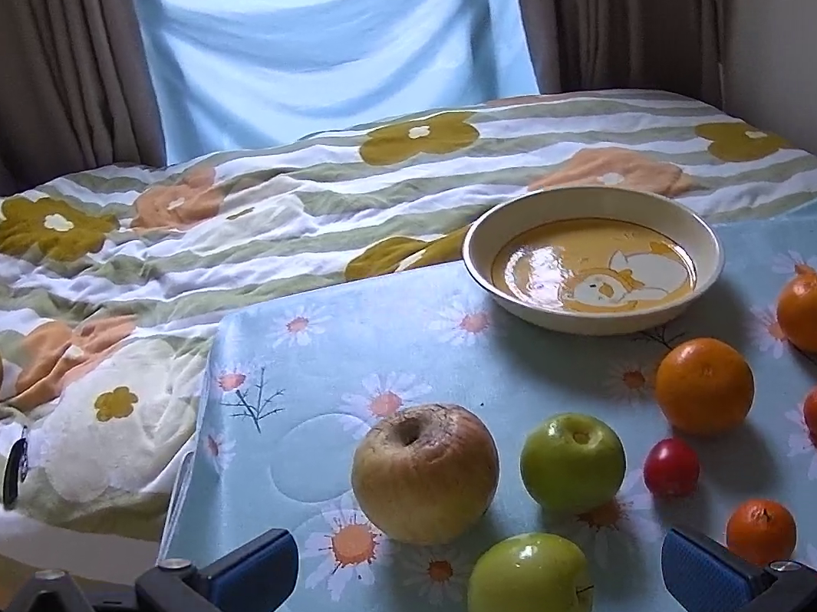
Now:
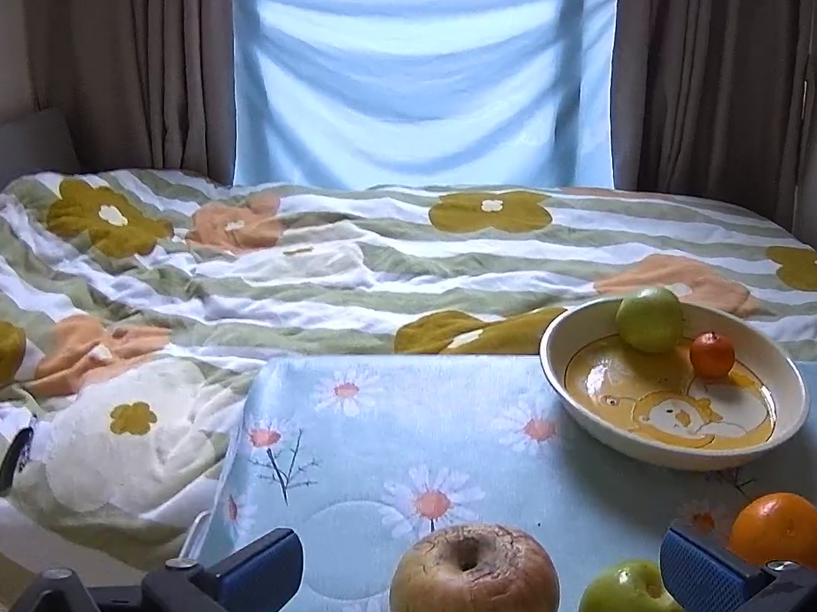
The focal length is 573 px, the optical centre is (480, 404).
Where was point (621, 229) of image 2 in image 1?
[549, 131]
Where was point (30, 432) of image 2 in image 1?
[24, 443]
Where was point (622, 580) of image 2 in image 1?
[551, 431]
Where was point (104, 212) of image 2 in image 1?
[49, 221]
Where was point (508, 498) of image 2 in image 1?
[453, 387]
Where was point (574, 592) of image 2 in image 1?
[515, 456]
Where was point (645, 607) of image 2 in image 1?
[571, 451]
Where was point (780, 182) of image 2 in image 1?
[702, 62]
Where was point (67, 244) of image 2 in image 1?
[20, 260]
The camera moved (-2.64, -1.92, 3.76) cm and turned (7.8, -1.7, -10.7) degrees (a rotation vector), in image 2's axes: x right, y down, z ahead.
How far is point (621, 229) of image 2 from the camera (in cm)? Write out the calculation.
Same point in image 1: (549, 131)
Lens distortion: too large to triangulate
Estimated depth ≈ 115.4 cm
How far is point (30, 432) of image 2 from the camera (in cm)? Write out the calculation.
Same point in image 1: (24, 443)
Lens distortion: too large to triangulate
Estimated depth ≈ 63.4 cm
